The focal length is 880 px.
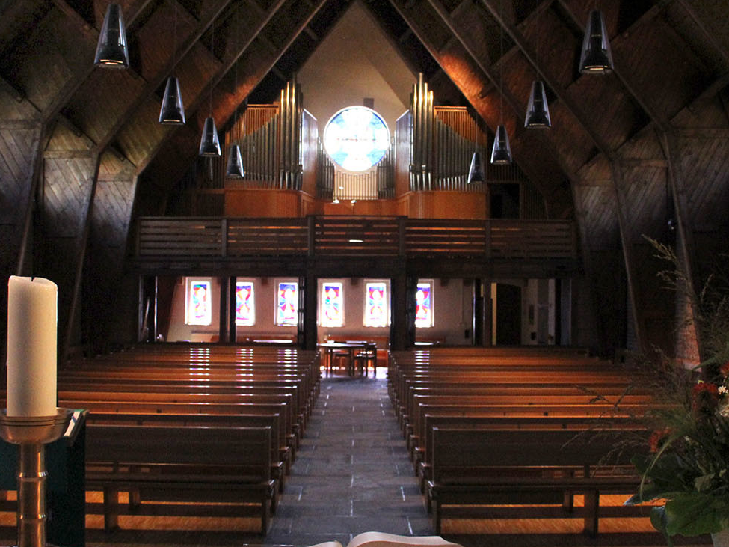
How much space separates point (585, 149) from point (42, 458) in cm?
1391

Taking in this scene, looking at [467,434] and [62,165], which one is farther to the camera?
[62,165]

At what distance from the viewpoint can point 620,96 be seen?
12610mm

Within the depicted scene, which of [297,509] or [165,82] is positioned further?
[165,82]

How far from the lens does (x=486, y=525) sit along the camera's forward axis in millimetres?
6277

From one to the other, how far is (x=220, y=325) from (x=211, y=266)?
3321 millimetres

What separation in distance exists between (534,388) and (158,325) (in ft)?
40.4

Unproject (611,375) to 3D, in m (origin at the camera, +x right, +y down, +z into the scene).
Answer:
(2.88, 1.19, 10.36)

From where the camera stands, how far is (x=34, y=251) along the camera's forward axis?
1377cm

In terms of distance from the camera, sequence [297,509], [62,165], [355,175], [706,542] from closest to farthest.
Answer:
[706,542], [297,509], [62,165], [355,175]

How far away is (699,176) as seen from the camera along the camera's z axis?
11.6 m

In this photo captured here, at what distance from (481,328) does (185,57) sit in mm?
8309

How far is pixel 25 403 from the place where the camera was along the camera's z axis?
1.49m

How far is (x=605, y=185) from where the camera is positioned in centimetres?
1497

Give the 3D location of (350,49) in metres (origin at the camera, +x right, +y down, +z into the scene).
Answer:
(-0.33, -5.17, 20.32)

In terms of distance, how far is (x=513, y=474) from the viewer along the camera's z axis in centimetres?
687

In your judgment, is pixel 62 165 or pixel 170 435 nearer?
pixel 170 435

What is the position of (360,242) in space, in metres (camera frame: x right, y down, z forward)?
(-0.08, -0.58, 16.21)

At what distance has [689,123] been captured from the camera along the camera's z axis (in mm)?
11541

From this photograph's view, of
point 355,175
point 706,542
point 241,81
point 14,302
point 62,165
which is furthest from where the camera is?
point 355,175

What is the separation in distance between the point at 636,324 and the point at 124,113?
26.5 feet

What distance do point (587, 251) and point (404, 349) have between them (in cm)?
370

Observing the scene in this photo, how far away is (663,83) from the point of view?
36.9 feet
